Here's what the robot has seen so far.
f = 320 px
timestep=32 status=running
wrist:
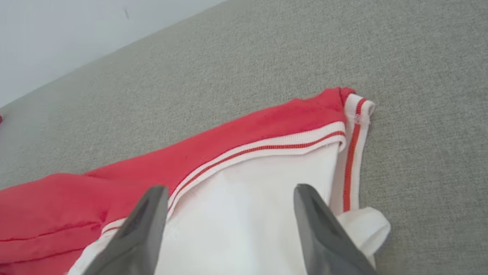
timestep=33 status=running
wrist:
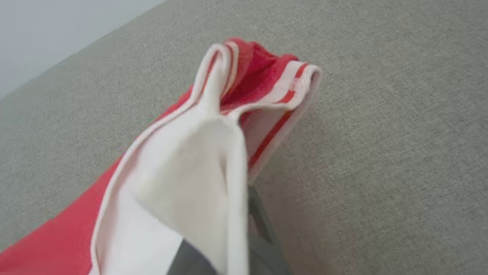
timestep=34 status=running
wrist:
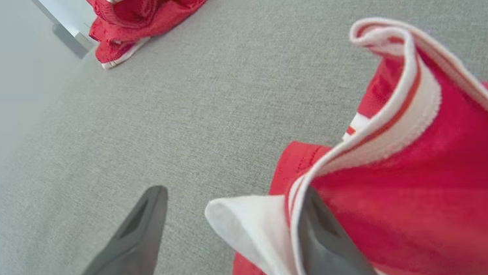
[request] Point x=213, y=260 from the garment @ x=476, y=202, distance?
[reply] approx. 0.133 meters
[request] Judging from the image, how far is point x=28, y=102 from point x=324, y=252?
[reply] approx. 1.236 meters
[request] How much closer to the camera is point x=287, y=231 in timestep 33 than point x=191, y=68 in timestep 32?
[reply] 0.161 meters
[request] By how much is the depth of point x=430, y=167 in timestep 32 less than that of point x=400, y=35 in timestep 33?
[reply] 0.051 meters
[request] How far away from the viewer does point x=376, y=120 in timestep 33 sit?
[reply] approx. 0.169 meters
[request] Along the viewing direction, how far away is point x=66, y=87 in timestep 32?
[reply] approx. 0.449 meters
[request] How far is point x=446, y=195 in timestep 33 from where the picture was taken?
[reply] approx. 0.134 meters
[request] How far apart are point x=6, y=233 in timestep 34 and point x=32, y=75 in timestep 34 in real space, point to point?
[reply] approx. 0.891 meters
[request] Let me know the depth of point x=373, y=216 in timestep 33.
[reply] approx. 0.139 meters
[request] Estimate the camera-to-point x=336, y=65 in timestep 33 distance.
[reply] approx. 0.205 meters
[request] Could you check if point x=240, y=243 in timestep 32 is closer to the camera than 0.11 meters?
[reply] no
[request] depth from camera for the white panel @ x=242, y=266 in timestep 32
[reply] approx. 0.145 meters
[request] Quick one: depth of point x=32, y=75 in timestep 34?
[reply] approx. 1.050 meters
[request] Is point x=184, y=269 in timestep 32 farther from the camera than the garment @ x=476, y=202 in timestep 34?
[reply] yes
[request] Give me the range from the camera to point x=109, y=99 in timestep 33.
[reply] approx. 0.263 meters
